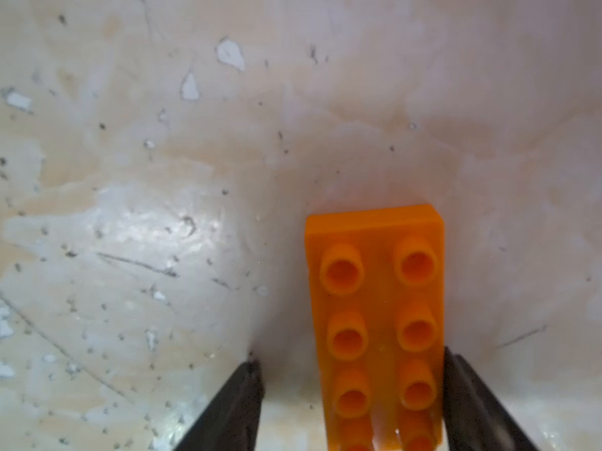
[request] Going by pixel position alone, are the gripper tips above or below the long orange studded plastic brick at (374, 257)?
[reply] below
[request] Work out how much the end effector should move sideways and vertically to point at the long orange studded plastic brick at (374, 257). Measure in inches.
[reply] right 0.2 inches / up 1.5 inches
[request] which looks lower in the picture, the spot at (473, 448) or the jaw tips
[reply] the spot at (473, 448)
